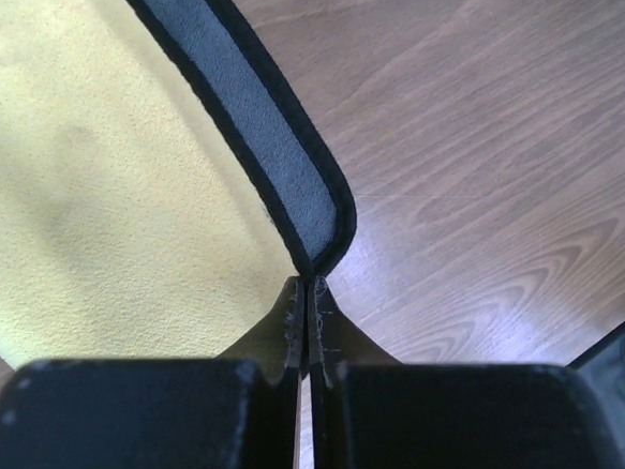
Taking depth into account, the spot at pixel column 35, row 341 and the spot at pixel column 219, row 246 are 85 millimeters apart.
Ranking the spot at pixel column 416, row 129 and the spot at pixel column 283, row 5 by depth, the farther comes out as the spot at pixel column 416, row 129.
From the camera's viewpoint, the closer of the spot at pixel column 367, row 317 and the spot at pixel column 35, row 341 is the spot at pixel column 35, row 341.
The vector from the spot at pixel column 589, row 209 to the spot at pixel column 416, row 129 has a length of 139 millimeters.
The real-world distance between the spot at pixel column 283, row 5 and the spot at pixel column 367, row 317 is approximately 156 millimeters.
In terms of distance to the camera, between the spot at pixel column 219, row 246 and the spot at pixel column 589, row 209 the larger belongs to the spot at pixel column 589, row 209.
The range from the camera to the spot at pixel column 456, row 460 is 29 millimeters.
